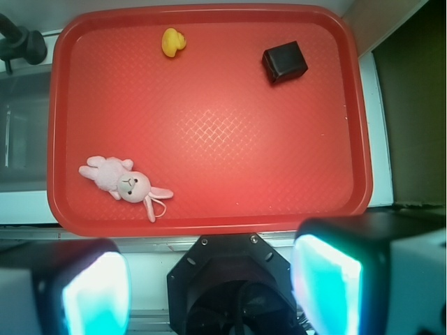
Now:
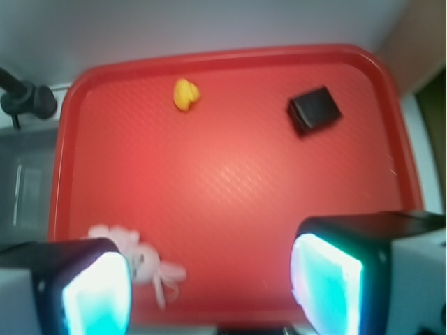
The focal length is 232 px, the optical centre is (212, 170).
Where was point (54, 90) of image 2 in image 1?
[44, 36]
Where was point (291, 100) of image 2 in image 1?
[266, 53]
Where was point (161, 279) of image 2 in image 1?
[152, 199]
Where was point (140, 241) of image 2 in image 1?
[133, 170]
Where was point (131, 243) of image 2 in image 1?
[126, 170]
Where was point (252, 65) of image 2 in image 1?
[233, 19]
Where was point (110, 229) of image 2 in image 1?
[105, 159]
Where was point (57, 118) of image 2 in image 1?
[48, 63]
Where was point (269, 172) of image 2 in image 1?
[244, 114]
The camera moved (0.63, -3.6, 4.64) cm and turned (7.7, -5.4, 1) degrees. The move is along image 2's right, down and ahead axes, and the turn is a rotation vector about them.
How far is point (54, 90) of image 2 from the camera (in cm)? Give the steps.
Match in image 1: (44, 36)
Lens distortion: too large to triangulate
Estimated depth ≈ 30.8 cm
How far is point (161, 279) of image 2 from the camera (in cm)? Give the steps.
Match in image 1: (152, 199)
Lens distortion: small
Without the rotation = (152, 199) rotated by (-7.7, 5.4, -1) degrees = (174, 231)
Disparity in y = 231 - 279 = -48 px
Pixels from centre = 231 - 170 = 61 px
Depth = (focal length × move down - pixels from centre × move ahead) / disparity = (232 × (-3.6) - 61 × 4.64) / (-48) = (-835.2 - 283.04) / (-48) = -1118.24 / (-48) = 23.3 cm
